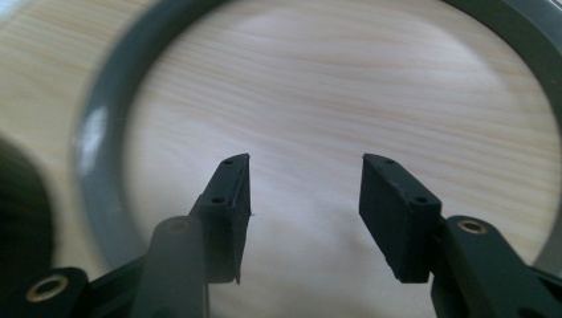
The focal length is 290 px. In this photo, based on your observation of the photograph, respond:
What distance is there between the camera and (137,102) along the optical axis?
173 millimetres

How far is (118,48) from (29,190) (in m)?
0.09

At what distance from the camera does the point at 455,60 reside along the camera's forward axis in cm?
16.3

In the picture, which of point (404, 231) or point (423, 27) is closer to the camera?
point (404, 231)

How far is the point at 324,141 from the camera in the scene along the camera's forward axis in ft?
0.49

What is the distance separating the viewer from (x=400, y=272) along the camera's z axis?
7.4 centimetres

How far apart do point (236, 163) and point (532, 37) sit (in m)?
0.17

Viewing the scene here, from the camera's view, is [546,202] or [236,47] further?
[236,47]

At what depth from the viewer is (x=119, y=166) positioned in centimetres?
15.1

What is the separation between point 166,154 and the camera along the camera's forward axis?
156 millimetres

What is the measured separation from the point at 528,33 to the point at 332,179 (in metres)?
0.14

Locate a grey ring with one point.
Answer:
[100,151]

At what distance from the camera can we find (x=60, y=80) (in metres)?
0.19

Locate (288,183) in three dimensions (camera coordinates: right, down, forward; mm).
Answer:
(4, 13, 143)

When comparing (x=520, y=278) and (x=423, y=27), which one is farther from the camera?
(x=423, y=27)

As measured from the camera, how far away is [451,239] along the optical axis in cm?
6.3

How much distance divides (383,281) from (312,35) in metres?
0.15

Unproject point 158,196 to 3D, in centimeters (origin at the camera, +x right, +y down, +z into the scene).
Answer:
(-6.2, 2.0, 14.6)
